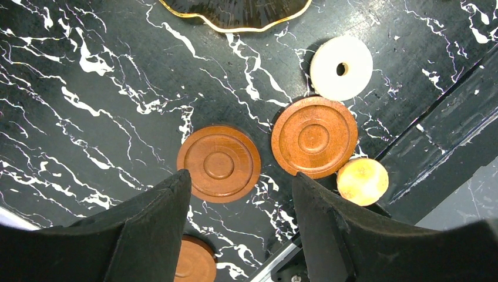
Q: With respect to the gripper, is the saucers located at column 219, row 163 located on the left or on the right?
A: left
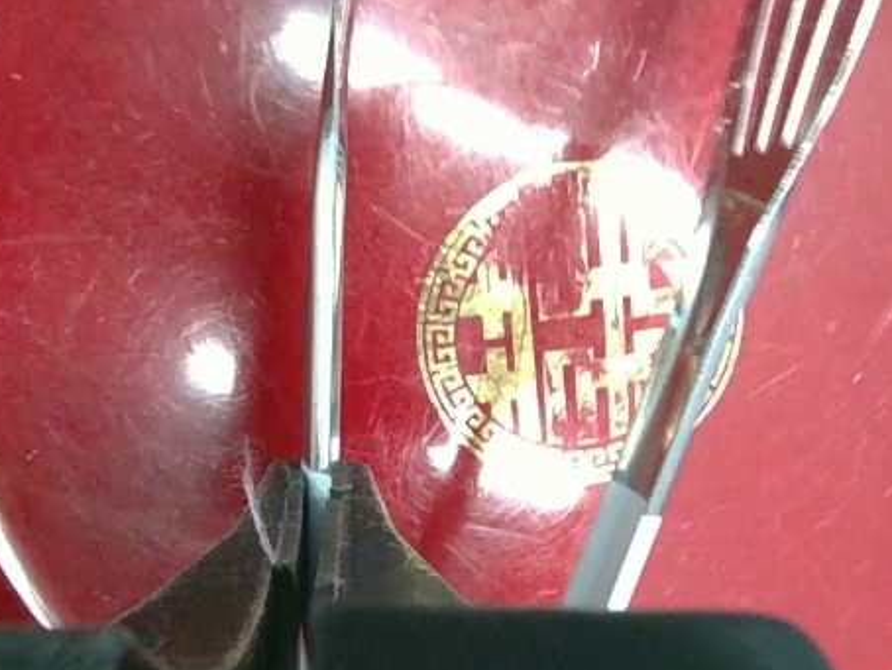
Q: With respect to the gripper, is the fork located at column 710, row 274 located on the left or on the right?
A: right
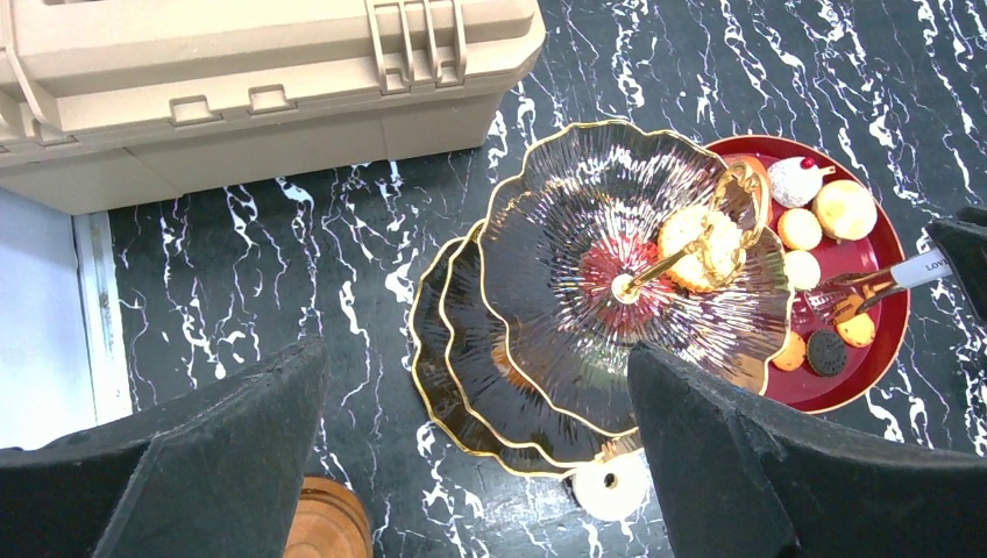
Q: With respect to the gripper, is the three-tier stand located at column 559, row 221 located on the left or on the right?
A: right
